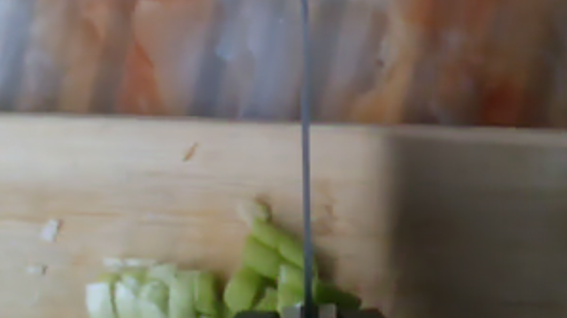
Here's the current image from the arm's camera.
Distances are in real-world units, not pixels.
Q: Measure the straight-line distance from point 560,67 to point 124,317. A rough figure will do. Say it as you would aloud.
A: Eighteen centimetres
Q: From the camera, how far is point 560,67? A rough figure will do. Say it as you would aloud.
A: Thirty centimetres
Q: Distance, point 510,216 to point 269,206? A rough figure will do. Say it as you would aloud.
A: Eight centimetres
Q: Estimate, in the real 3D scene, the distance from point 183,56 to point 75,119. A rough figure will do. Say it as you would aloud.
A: Five centimetres
